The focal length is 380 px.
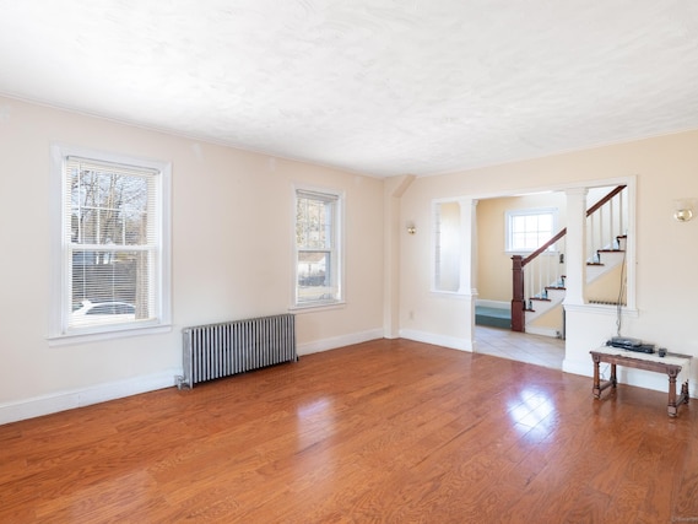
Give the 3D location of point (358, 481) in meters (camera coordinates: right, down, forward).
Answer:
(0.06, 1.31, 2.27)

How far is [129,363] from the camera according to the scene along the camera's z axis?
3586mm

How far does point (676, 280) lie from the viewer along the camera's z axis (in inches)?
147

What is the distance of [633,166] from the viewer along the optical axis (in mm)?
3974

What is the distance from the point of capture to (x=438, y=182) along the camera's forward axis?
5.66 metres

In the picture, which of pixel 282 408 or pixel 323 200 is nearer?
pixel 282 408

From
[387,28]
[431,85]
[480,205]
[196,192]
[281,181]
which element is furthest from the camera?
[480,205]

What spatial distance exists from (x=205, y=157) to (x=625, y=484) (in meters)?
4.39

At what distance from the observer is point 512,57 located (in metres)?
2.36

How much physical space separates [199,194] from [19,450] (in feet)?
8.42

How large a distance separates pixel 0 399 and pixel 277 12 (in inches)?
137

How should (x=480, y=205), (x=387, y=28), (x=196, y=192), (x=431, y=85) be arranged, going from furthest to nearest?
1. (x=480, y=205)
2. (x=196, y=192)
3. (x=431, y=85)
4. (x=387, y=28)

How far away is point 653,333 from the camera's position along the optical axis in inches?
153

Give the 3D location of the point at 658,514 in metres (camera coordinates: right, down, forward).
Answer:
(1.61, 1.31, 2.00)

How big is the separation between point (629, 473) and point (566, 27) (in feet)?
8.68

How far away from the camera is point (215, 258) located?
4158 millimetres

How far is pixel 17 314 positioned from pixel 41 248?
55cm

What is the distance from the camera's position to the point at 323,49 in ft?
7.44

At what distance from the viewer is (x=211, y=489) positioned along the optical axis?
7.16ft

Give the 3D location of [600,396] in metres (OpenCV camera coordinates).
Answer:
(2.37, 1.27, 3.63)

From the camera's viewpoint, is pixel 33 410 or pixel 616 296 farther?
pixel 616 296

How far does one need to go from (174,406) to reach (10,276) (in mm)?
1667

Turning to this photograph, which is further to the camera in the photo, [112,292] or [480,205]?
[480,205]
